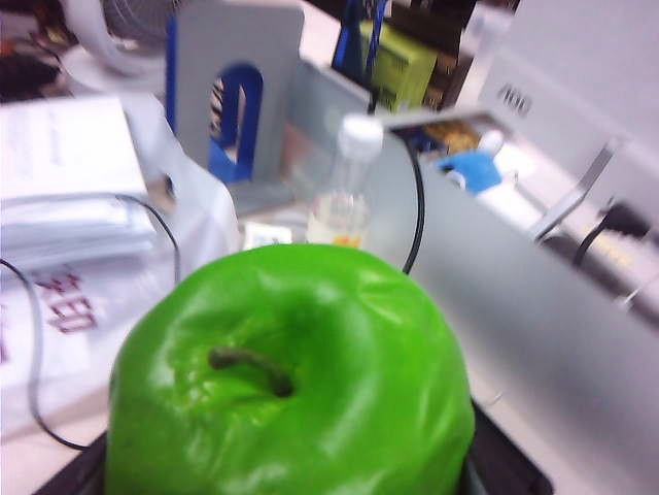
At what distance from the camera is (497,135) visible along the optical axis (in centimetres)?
76.1

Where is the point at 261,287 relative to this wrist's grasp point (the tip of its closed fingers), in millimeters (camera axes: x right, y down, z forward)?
(-6, -29, 0)

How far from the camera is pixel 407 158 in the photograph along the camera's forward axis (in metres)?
0.488

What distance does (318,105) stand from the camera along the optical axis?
573 mm

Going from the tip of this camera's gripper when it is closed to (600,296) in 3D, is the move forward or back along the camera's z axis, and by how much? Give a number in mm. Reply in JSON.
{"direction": "forward", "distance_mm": 290}

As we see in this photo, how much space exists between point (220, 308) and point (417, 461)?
1.80 inches

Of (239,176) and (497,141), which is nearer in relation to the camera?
(239,176)

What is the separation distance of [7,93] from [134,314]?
0.417 metres

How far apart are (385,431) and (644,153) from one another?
0.526 m

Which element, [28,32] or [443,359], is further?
[28,32]

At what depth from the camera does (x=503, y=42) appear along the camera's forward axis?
0.628 m

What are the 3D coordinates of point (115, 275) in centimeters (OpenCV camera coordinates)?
(-20.8, 2.8, 44.5)

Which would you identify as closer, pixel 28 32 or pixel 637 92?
pixel 637 92

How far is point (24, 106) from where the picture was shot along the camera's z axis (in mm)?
532

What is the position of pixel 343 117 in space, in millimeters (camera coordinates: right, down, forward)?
(9, -150, 545)

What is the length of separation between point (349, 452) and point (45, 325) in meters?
0.406

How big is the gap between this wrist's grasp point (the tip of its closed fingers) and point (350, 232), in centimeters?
36.4

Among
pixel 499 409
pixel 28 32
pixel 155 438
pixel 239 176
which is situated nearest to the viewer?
pixel 155 438

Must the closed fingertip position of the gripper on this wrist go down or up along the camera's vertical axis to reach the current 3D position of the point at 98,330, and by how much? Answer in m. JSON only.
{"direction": "down", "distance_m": 0.035}

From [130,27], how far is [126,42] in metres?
0.028

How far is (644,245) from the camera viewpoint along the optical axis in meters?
0.484

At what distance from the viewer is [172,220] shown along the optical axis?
49.8 cm

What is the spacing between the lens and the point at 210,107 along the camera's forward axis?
0.541 m

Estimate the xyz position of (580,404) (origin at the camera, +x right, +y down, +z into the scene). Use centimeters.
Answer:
(22.5, 14.6, 43.3)

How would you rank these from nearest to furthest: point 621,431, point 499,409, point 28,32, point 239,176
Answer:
point 621,431, point 499,409, point 239,176, point 28,32

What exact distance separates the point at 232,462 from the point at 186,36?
48.3 centimetres

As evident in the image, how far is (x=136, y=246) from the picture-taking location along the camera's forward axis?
0.445 meters
